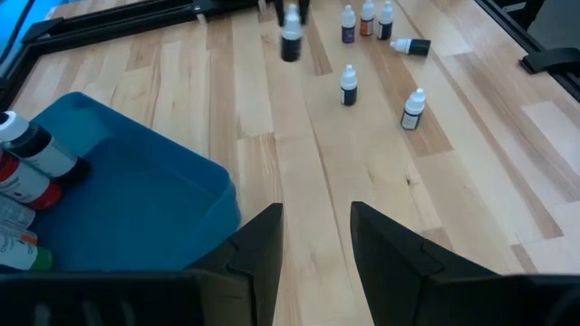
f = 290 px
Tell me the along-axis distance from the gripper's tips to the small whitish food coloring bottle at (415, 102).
19.4 centimeters in the pointing direction.
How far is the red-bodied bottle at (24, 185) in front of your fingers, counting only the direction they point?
That'd be 17.0 centimeters.
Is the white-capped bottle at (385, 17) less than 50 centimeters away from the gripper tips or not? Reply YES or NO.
YES
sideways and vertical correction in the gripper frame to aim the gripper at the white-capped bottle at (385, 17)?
Go 11.2 centimeters right and 10.8 centimeters up.
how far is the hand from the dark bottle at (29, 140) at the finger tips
roughly 31.8 centimeters
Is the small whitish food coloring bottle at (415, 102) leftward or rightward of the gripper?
From what I can see, right.
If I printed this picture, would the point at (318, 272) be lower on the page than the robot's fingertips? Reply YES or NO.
YES.
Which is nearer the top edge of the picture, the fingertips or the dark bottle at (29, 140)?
The dark bottle at (29, 140) is closer to the top edge than the fingertips.
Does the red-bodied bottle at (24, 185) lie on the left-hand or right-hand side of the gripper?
Pretty sure it's left.
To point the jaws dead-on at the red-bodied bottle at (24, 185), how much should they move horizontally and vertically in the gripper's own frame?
Go 27.9 centimeters left and 6.3 centimeters down.
